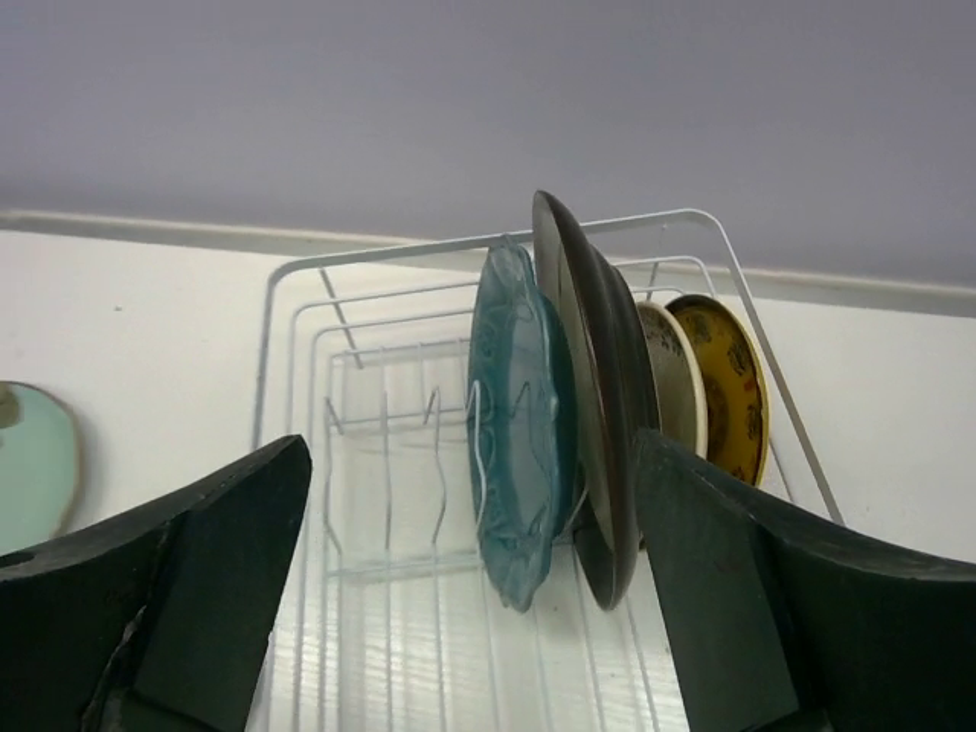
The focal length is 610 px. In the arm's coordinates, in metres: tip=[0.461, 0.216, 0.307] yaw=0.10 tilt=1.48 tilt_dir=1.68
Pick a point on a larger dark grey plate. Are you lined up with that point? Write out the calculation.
Larger dark grey plate: at (603, 389)
Going straight down, the gripper lands at: (519, 653)
Error right in the image ≈ 0.043 m
Error up in the image ≈ 0.055 m
Image right, in the arm's axes = (cos(yaw), sin(yaw)) = (cos(0.10), sin(0.10)) = (0.995, 0.100)
Image up, in the arm's axes = (-sin(yaw), cos(yaw)) = (-0.100, 0.995)
Move = error right * image right + error up * image up = 0.043 * (0.995, 0.100) + 0.055 * (-0.100, 0.995) = (0.037, 0.059) m
Target = tip + move = (0.461, 0.216) + (0.037, 0.059) = (0.498, 0.275) m
Length of the move = sqrt(0.037^2 + 0.059^2) = 0.070 m
Lined up (within 0.02 m)? 0.070 >= 0.02, so no
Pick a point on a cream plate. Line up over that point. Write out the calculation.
Cream plate: at (673, 382)
Going straight down, the gripper lands at: (519, 653)
Error right in the image ≈ 0.090 m
Error up in the image ≈ 0.108 m
Image right, in the arm's axes = (cos(yaw), sin(yaw)) = (cos(0.10), sin(0.10)) = (0.995, 0.100)
Image up, in the arm's axes = (-sin(yaw), cos(yaw)) = (-0.100, 0.995)
Move = error right * image right + error up * image up = 0.090 * (0.995, 0.100) + 0.108 * (-0.100, 0.995) = (0.079, 0.116) m
Target = tip + move = (0.461, 0.216) + (0.079, 0.116) = (0.540, 0.332) m
Length of the move = sqrt(0.079^2 + 0.116^2) = 0.140 m
Lined up before the move (within 0.02 m)? 0.140 >= 0.02, so no
